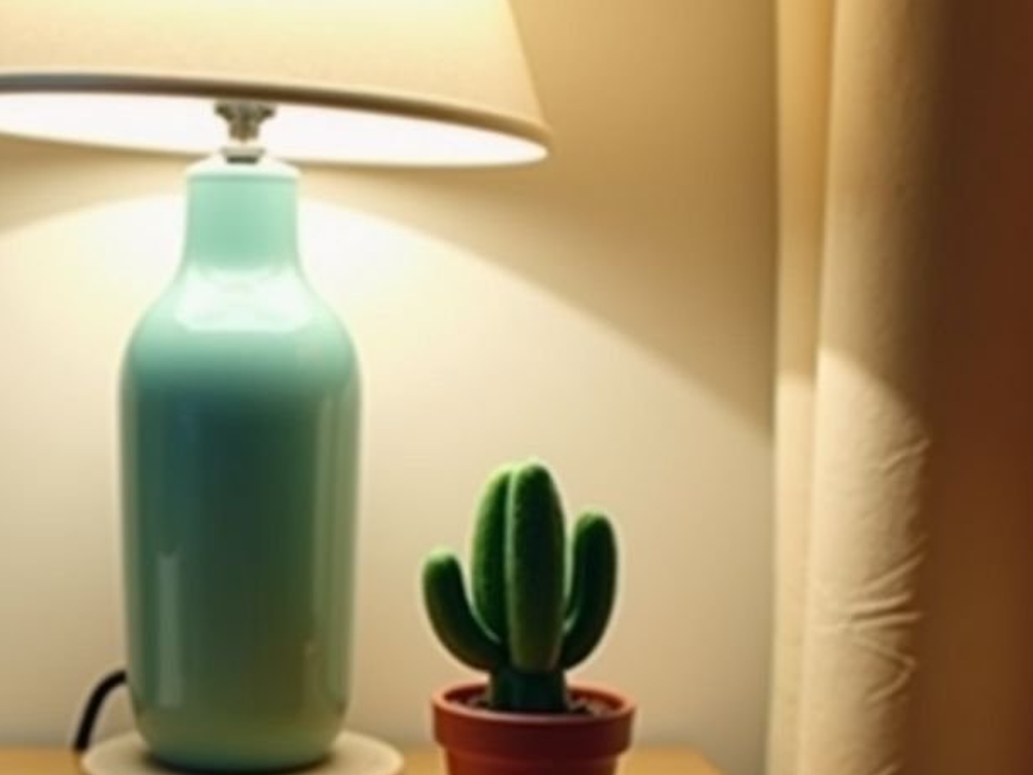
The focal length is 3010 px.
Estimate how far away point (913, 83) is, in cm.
142.0
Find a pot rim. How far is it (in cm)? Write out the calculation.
Position in the image: (533, 726)
Opposite edges: (433, 721), (633, 728)
Apparent size = √((633 − 433)² + (728 − 721)²) = 200 px
Physical size ≈ 8.9 cm
Distance from the camera = focal length × physical size / apparent size = 3010 × 8.9 / 200 = 133.9 cm
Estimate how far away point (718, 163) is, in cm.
159.8
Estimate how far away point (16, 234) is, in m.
1.603
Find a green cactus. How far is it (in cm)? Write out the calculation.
Position in the image: (524, 592)
Opposite edges: (513, 713), (538, 463)
Apparent size = √((538 − 513)² + (713 − 463)²) = 251 px
Physical size ≈ 11.1 cm
Distance from the camera = focal length × physical size / apparent size = 3010 × 11.1 / 251 = 133.1 cm
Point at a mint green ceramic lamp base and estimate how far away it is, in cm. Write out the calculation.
Position in the image: (236, 494)
Opposite edges: (236, 772), (241, 165)
Apparent size = √((241 − 236)² + (772 − 165)²) = 607 px
Physical size ≈ 28.9 cm
Distance from the camera = focal length × physical size / apparent size = 3010 × 28.9 / 607 = 143.3 cm
